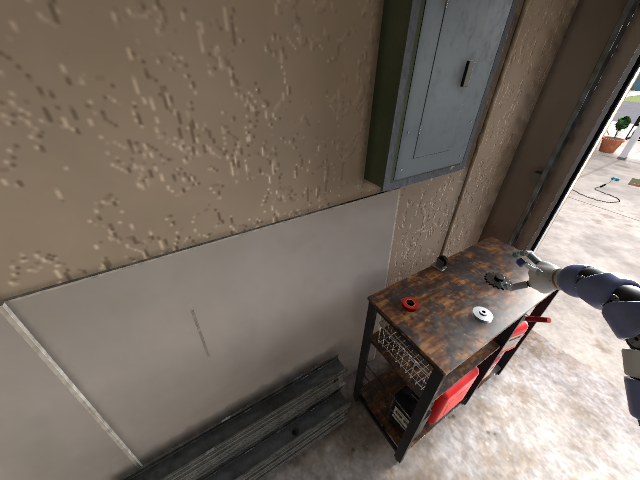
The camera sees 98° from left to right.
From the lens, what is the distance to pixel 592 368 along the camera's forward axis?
71.60 inches

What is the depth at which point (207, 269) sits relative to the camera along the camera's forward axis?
2.913 feet

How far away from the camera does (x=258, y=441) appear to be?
1.289 m

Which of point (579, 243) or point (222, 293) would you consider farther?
point (579, 243)

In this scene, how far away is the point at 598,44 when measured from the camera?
4.032 feet

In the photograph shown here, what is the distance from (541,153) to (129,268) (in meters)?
1.973

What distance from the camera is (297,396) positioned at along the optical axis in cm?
131.0

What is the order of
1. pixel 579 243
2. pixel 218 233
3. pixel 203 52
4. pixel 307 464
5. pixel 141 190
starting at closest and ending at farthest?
1. pixel 203 52
2. pixel 141 190
3. pixel 218 233
4. pixel 307 464
5. pixel 579 243

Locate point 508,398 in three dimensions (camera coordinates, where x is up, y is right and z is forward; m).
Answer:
(-0.943, 1.122, 1.652)

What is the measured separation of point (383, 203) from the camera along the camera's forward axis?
3.920ft

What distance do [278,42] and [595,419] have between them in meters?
2.403

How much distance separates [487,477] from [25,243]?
199.8 centimetres

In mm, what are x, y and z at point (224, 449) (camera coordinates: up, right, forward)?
(-890, -406, 1179)

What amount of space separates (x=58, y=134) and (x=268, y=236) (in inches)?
22.25

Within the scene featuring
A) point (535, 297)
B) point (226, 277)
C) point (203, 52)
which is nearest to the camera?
point (203, 52)

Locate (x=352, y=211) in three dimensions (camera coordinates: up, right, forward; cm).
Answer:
(11.5, 13.1, 111.7)

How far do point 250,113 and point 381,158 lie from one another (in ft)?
1.514

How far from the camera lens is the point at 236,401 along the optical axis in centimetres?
127.3

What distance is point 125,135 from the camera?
62.2cm

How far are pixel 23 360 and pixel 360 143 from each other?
114.7 centimetres

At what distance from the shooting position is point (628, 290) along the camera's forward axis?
1.872 ft

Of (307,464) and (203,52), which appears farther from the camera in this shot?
(307,464)

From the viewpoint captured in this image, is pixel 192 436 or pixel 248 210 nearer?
pixel 248 210
